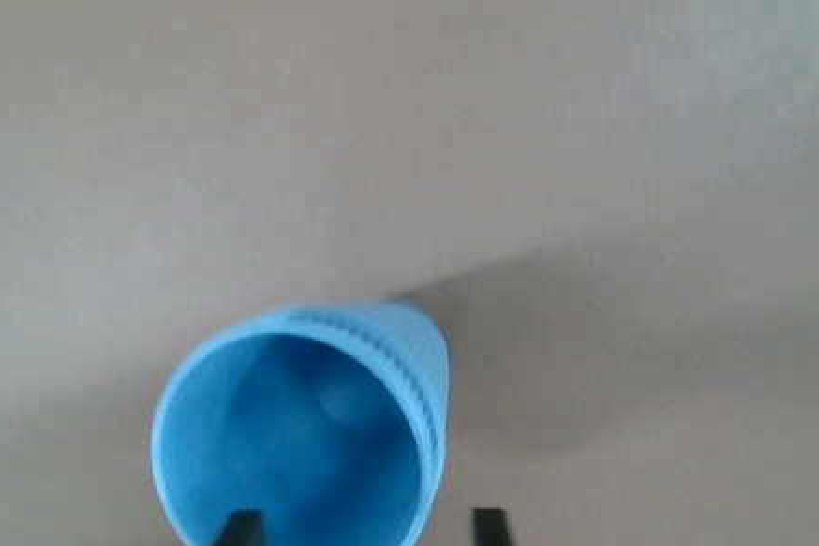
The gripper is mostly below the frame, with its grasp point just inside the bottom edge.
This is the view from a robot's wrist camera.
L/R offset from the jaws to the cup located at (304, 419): Left by 3 cm
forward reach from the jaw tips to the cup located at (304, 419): 12 cm
